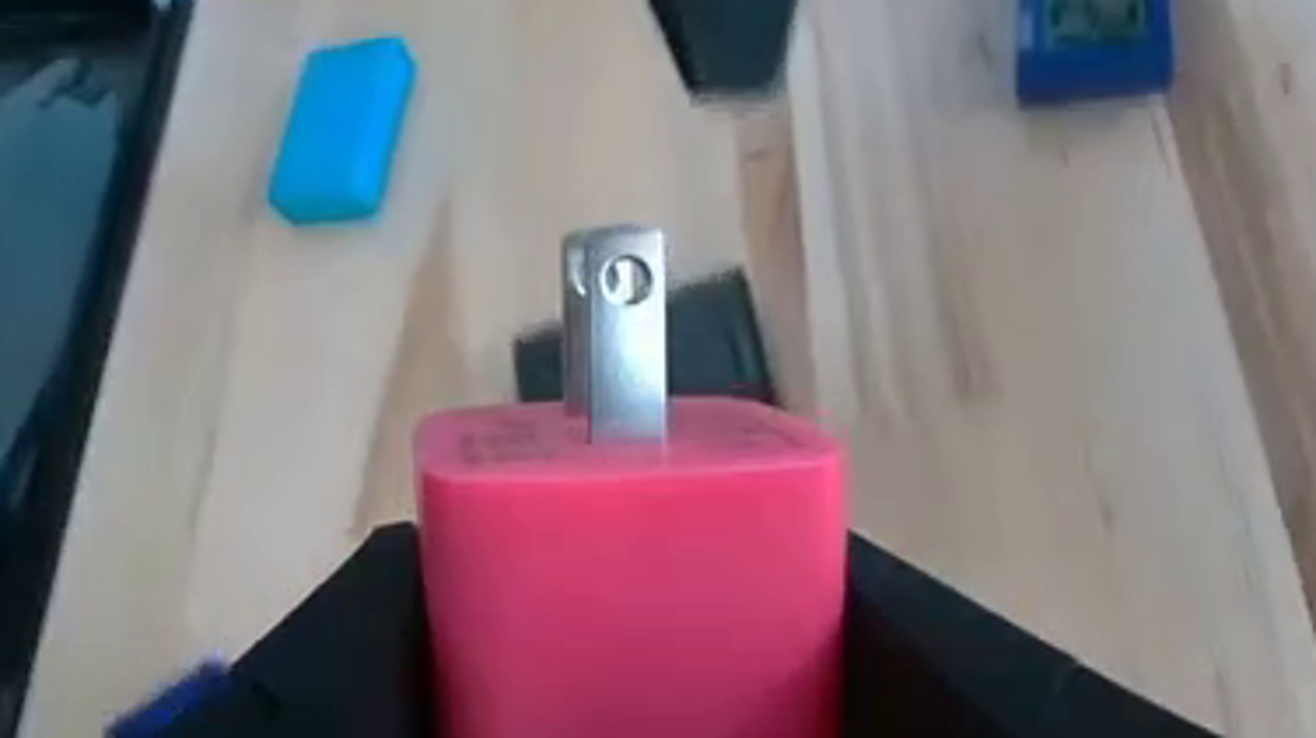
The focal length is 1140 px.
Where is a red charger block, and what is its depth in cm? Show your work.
Position in the image: (635, 564)
Opposite edges: (437, 686), (839, 670)
Apparent span = sqrt((839 - 437)^2 + (686 - 670)^2) = 402 px
Actual span ≈ 3.0 cm
Depth = focal length * actual span / apparent span = 1140 * 3.0 / 402 = 8.5 cm
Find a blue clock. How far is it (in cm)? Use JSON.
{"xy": [1093, 54], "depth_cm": 26.8}
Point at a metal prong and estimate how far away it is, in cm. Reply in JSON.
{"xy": [614, 257], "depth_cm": 9.1}
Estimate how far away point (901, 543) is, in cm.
24.8
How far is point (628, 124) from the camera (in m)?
0.33
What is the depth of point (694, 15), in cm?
14.4
